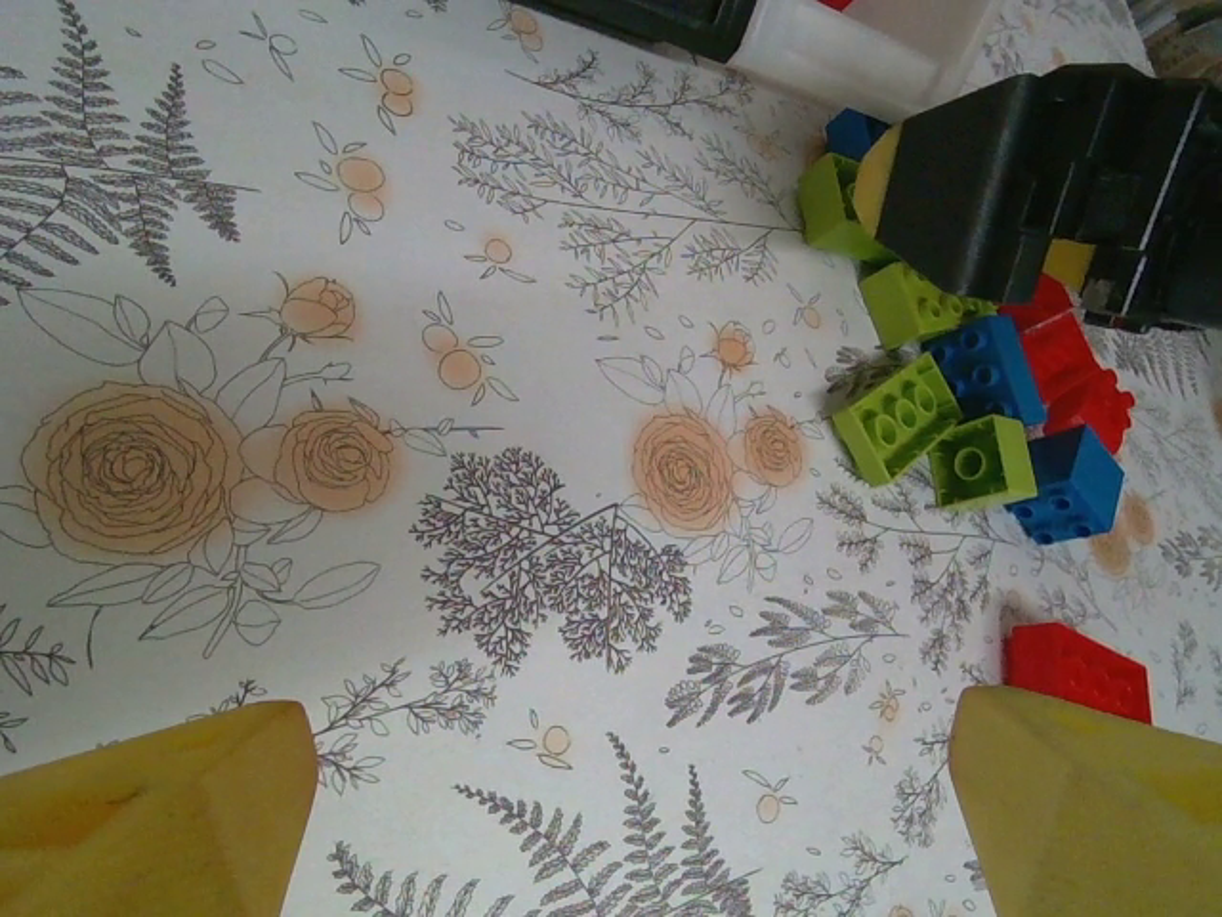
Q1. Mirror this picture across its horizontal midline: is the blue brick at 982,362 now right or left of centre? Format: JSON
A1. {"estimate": "right"}

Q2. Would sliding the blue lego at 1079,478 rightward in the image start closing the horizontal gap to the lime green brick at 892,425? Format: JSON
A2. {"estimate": "no"}

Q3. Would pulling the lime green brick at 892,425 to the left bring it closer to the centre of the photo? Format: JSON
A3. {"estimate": "yes"}

